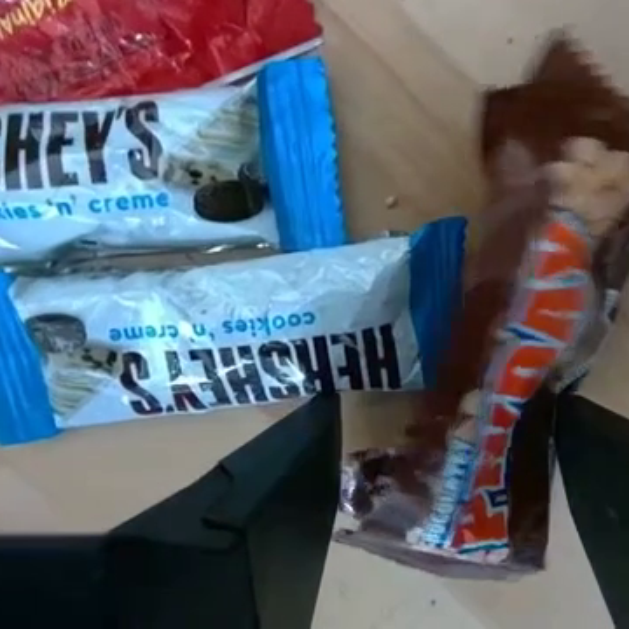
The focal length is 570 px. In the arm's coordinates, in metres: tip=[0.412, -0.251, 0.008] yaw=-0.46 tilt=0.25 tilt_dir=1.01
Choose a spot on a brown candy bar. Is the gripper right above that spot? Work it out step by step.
Brown candy bar: at (448, 495)
Where the gripper would land: (452, 418)
Error right in the image ~ -0.002 m
Error up in the image ~ -0.009 m
Image right, in the arm's axes = (cos(yaw), sin(yaw)) = (cos(-0.46), sin(-0.46)) = (0.896, -0.444)
Image up, in the arm's axes = (-sin(yaw), cos(yaw)) = (0.444, 0.896)
Move = error right * image right + error up * image up = -0.002 * (0.896, -0.444) + (-0.009) * (0.444, 0.896) = (-0.006, -0.007) m
Goal = tip + move = (0.412, -0.251) + (-0.006, -0.007) = (0.406, -0.258) m
Distance to move = sqrt((-0.006)**2 + (-0.007)**2) = 0.009 m
Lined up (within 0.02 m)? 0.009 < 0.02, so yes
